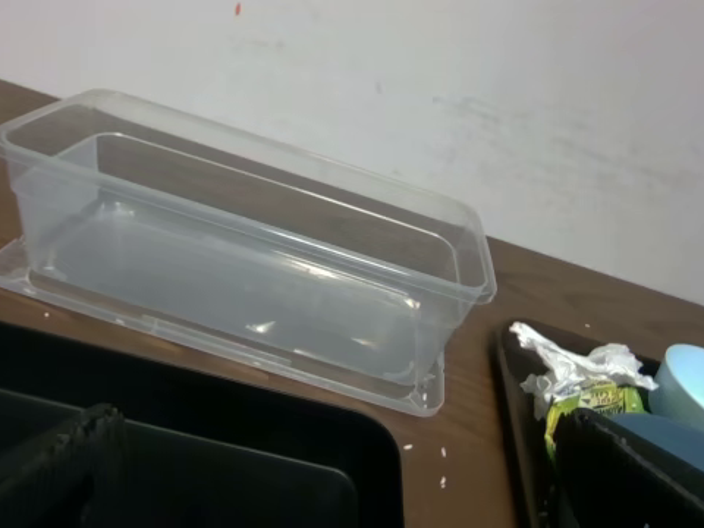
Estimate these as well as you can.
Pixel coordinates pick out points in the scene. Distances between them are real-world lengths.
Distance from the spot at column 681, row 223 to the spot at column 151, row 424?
About 64.8 cm.

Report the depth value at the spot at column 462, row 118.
About 56.3 cm.

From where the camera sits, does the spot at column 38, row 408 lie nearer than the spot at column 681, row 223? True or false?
True.

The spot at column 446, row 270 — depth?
About 37.7 cm.

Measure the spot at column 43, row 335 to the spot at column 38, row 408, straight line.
About 4.4 cm.

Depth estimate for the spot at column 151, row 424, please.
About 26.0 cm.

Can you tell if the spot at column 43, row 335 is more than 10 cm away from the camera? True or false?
True.

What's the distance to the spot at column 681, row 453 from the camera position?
About 31.8 cm.

